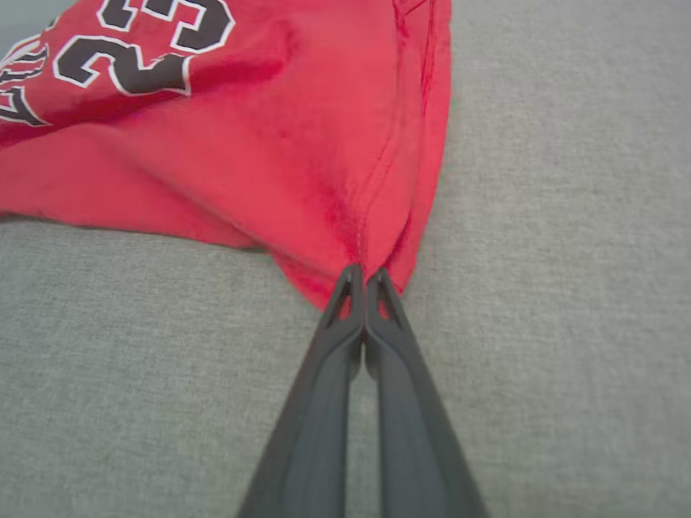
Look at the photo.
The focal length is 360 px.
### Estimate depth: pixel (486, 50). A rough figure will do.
About 8 inches.

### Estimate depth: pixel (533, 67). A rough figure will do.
About 8 inches.

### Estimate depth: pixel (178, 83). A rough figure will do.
About 7 inches.

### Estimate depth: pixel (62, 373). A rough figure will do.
About 6 inches.

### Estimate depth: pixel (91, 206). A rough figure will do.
About 7 inches.

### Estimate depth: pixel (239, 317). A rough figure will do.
About 6 inches.

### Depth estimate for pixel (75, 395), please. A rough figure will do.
About 6 inches.

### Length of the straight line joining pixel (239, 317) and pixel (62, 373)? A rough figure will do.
About 3 inches.

